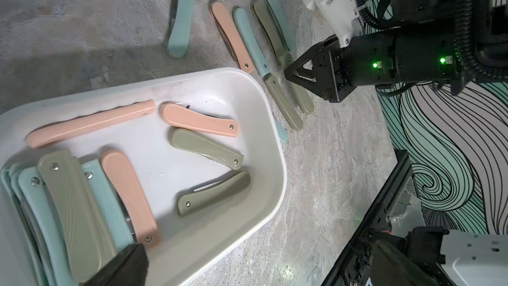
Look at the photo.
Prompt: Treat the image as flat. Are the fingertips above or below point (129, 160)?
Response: below

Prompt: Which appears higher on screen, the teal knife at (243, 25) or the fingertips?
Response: the teal knife at (243, 25)

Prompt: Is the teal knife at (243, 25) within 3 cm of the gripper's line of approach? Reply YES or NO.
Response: NO

